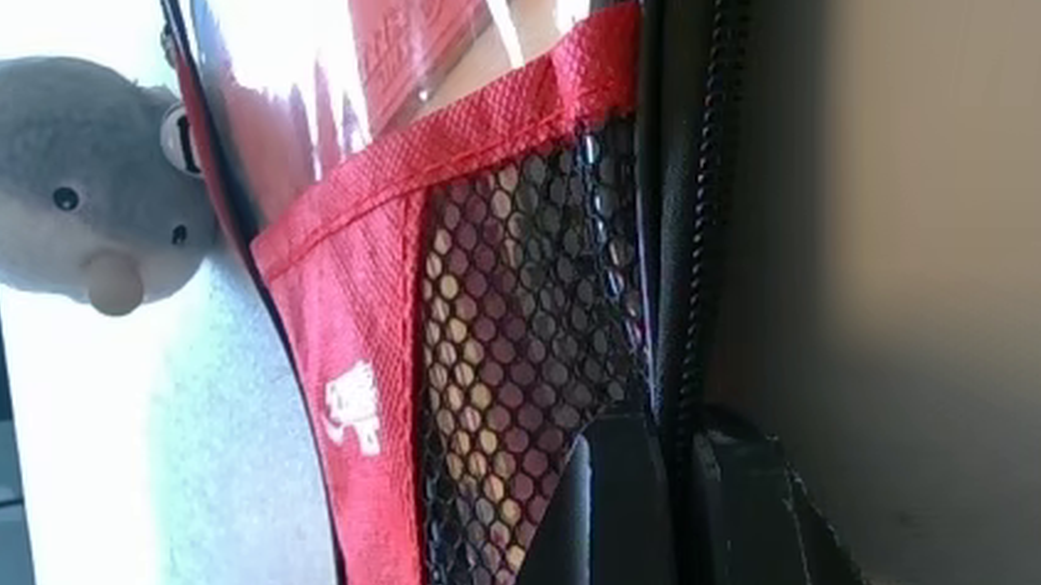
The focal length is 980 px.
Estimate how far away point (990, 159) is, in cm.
10.5
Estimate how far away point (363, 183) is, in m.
0.170
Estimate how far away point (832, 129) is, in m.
0.120
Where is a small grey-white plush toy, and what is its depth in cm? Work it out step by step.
Pixel: (57, 183)
Edges: (33, 289), (93, 65)
Span in the image = √((93 - 33)² + (289 - 65)²) = 232 px
Physical span ≈ 6.7 cm
Depth = focal length · physical span / span in the image = 980 · 6.7 / 232 = 28.3 cm
